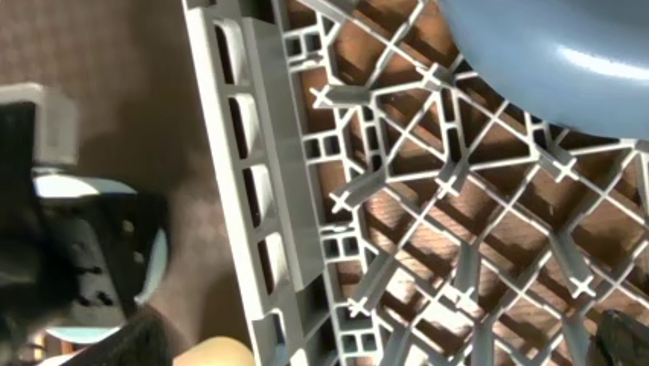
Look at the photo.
The scene depth at the surface at (x=31, y=78) is 0.406 meters.
The image puts the surface at (x=137, y=44) at a depth of 0.370 meters.
The surface at (x=31, y=112) sits 0.248 meters from the camera.
